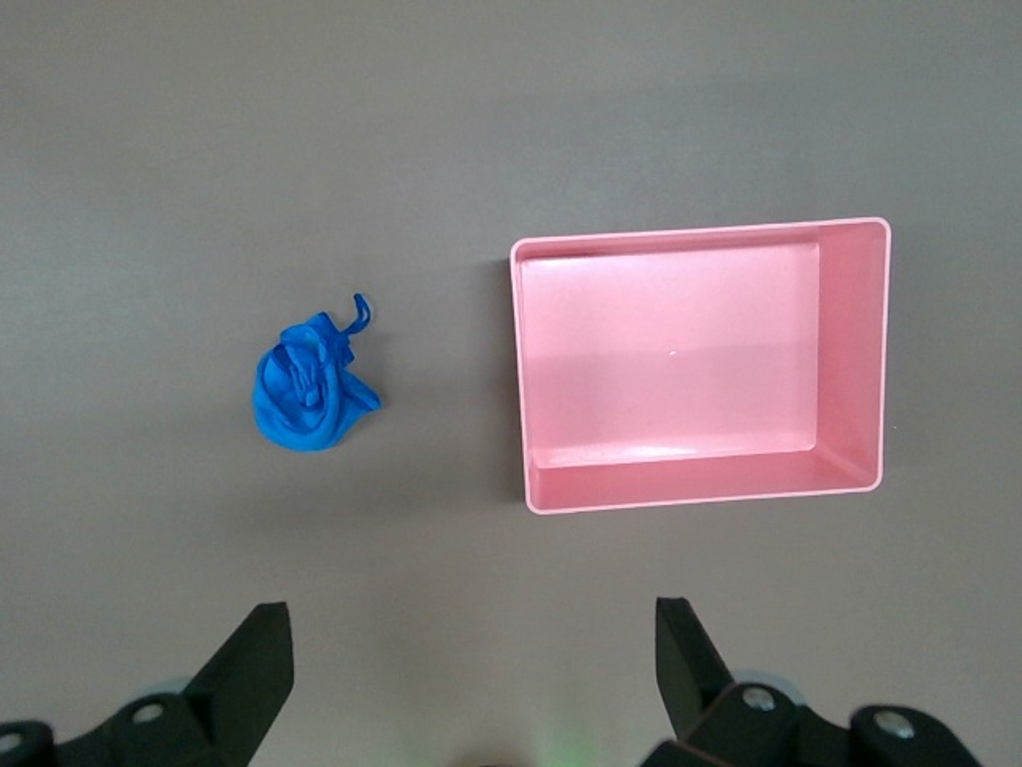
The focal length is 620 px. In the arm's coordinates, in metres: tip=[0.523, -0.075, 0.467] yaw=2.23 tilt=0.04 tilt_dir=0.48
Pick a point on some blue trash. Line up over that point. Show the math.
Blue trash: pixel (310, 392)
Spot straight below the gripper: (503, 373)
Offset right in the image ≈ -0.177 m
Offset up in the image ≈ -0.007 m
Image right, in the arm's axes = (cos(yaw), sin(yaw)) = (cos(2.23), sin(2.23)) = (-0.612, 0.790)
Image up, in the arm's axes = (-sin(yaw), cos(yaw)) = (-0.790, -0.612)
Move = offset right × image right + offset up × image up = -0.177 × (-0.612, 0.790) + (-0.007) × (-0.790, -0.612) = (0.114, -0.136) m
Goal = tip + move = (0.523, -0.075) + (0.114, -0.136) = (0.637, -0.211) m
Length of the move = √(0.114² + (-0.136)²) = 0.177 m
Lined up before the move (within 0.02 m)? 0.177 ≥ 0.02, so no
